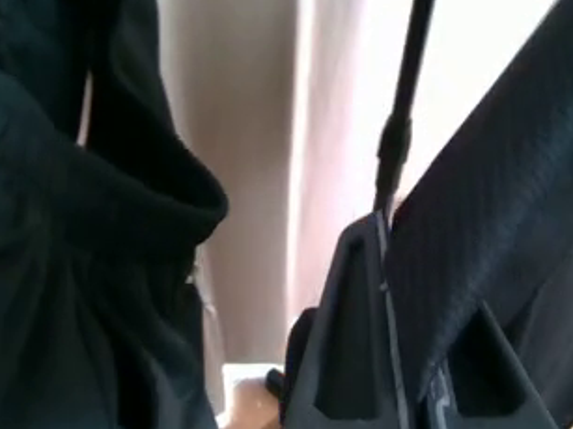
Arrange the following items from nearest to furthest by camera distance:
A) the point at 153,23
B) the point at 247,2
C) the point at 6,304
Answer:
1. the point at 6,304
2. the point at 153,23
3. the point at 247,2

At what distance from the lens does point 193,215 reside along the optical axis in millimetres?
310

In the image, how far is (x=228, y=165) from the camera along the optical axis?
33.02 inches

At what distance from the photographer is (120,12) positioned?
374 millimetres

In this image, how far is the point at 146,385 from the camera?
27.2 cm

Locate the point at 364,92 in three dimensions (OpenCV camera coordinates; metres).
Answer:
(0.113, -0.175, 0.871)

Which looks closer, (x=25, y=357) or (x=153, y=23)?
(x=25, y=357)

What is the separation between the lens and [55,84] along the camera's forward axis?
0.361 m

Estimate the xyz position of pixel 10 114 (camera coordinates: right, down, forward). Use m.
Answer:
(-0.096, -0.034, 0.223)

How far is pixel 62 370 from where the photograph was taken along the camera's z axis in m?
0.233

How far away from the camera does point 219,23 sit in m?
0.668

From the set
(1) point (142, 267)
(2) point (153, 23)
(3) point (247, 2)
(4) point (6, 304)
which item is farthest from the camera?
(3) point (247, 2)

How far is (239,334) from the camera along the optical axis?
1.185 m

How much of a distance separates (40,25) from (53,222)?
159 millimetres

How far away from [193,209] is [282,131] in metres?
0.540

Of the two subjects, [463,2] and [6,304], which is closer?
[6,304]

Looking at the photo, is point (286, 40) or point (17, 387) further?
point (286, 40)

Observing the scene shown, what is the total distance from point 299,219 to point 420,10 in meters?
0.545

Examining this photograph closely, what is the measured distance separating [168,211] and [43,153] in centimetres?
7.0

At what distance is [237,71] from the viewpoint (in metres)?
0.729

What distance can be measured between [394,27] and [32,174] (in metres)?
0.675

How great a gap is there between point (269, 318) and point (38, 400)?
974 millimetres

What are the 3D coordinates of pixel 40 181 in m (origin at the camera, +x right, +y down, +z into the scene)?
(-0.093, -0.012, 0.239)
